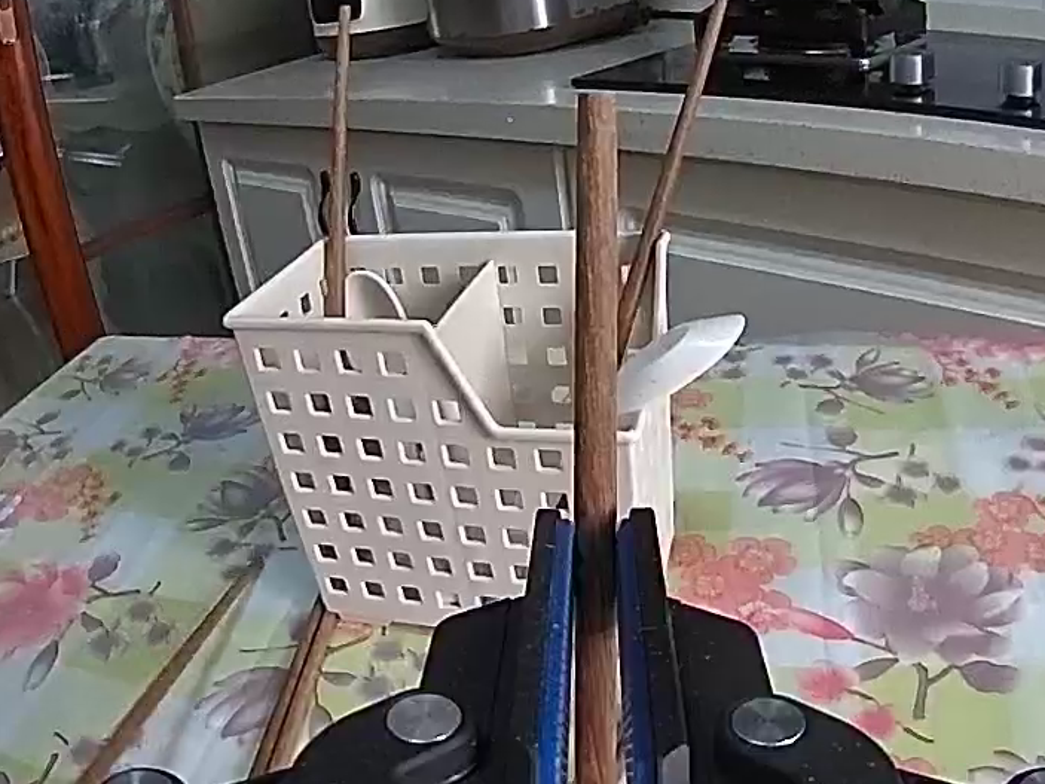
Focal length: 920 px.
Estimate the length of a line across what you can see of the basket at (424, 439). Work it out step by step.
Physical size ≈ 16.1 cm
Edges: (398, 235), (405, 623)
Apparent size = √((405 - 398)² + (623 - 235)²) = 388 px
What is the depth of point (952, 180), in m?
0.65
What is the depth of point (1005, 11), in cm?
108.9
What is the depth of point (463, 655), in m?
0.09
